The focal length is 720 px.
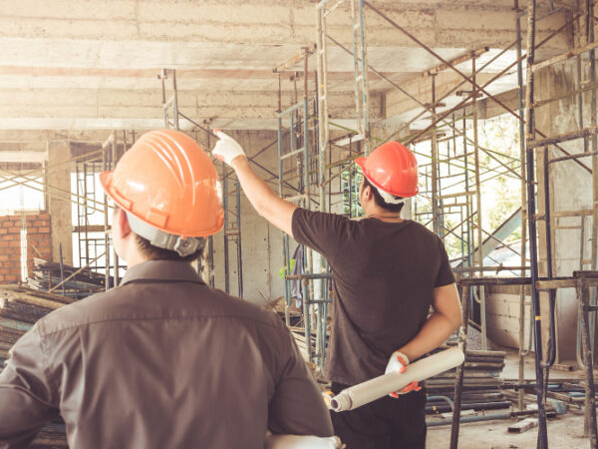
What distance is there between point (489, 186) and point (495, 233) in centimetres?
2010

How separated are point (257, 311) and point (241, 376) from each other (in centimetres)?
16

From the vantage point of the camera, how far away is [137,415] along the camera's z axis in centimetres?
151

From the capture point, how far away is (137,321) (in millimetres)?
1547

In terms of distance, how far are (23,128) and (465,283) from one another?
12.4 metres

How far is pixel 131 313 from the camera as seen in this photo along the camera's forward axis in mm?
1550

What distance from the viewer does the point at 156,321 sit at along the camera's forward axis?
1.56 meters

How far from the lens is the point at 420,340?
333 centimetres

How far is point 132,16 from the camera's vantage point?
8.45 m

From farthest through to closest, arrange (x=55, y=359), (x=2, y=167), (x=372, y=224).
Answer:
(x=2, y=167), (x=372, y=224), (x=55, y=359)

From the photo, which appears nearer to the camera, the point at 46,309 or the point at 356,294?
the point at 356,294

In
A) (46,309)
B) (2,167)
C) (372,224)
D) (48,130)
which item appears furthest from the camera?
(2,167)

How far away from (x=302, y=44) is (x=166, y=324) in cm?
773

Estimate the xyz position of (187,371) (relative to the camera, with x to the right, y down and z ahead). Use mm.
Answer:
(-240, 319, 1559)

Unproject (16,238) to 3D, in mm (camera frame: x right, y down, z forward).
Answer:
(-6511, 337, 16777)

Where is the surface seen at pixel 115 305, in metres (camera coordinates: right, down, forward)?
(-0.39, 0.17, 1.55)

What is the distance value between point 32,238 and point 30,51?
8339 millimetres

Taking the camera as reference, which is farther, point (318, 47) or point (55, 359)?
point (318, 47)

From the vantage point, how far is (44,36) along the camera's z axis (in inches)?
326

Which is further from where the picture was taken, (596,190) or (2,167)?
(2,167)

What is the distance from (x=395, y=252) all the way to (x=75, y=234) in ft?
58.1

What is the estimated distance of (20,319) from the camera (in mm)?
4264

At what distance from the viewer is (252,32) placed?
8.75 meters
